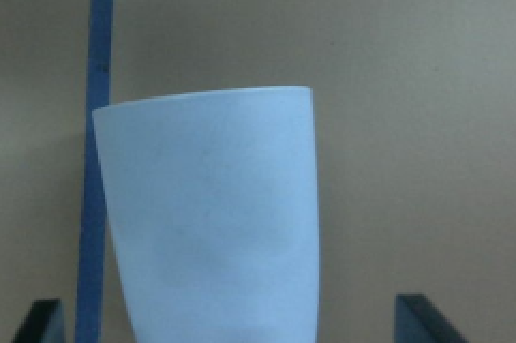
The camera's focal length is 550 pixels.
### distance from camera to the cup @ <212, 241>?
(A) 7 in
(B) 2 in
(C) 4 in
(A)

